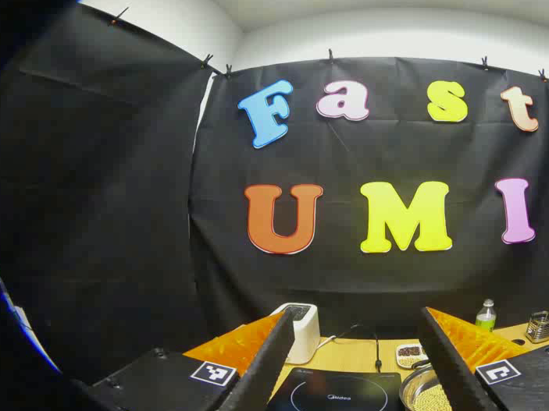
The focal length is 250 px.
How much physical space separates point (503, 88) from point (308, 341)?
58.50 inches

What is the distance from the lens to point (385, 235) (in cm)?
84.4

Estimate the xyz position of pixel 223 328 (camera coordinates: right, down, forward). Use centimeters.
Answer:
(-27.7, 61.0, 99.3)

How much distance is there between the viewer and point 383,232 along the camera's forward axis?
849 millimetres

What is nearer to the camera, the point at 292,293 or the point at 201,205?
the point at 292,293

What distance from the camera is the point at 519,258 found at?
0.595 metres

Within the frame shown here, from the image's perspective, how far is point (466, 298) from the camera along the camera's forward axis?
0.662 meters

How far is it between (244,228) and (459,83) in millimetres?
1231

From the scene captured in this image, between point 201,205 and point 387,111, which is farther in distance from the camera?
point 201,205

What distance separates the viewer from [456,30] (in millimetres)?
851

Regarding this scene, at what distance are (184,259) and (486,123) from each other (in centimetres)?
146.9

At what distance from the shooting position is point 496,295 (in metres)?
0.612

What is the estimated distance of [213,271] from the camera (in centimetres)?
103.5

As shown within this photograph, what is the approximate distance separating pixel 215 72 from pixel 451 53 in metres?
1.292

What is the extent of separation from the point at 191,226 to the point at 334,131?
30.29 inches

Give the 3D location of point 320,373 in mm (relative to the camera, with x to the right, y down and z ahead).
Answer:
(67, 454, 467)

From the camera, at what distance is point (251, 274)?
3.205 ft

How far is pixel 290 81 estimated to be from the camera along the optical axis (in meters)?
1.064

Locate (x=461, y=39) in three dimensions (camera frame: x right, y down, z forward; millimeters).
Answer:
(945, -1144, 822)

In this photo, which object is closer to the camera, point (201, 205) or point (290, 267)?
point (290, 267)

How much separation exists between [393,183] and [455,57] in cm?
91.5
